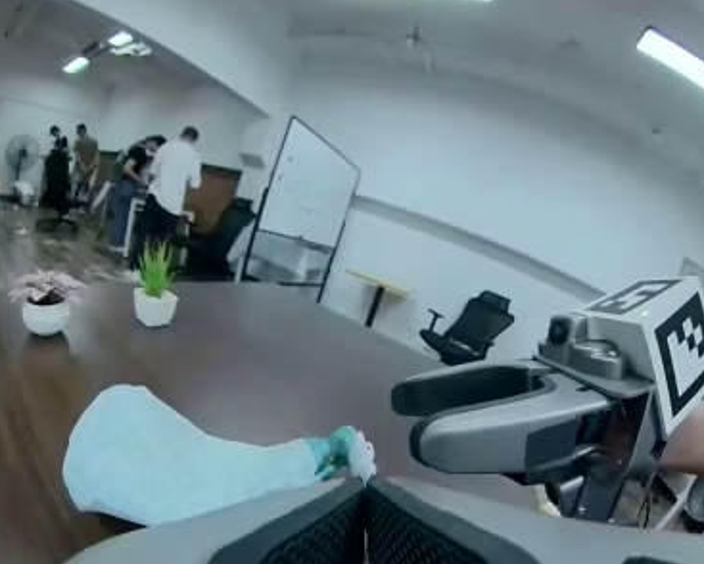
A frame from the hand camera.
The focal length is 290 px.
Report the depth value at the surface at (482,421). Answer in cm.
11.0 cm
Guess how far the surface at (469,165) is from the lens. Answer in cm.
272.6 cm
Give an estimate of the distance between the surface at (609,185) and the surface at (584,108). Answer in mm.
815 mm
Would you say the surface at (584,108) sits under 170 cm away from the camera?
Nope
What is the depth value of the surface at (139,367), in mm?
292 mm
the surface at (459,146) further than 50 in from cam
Yep
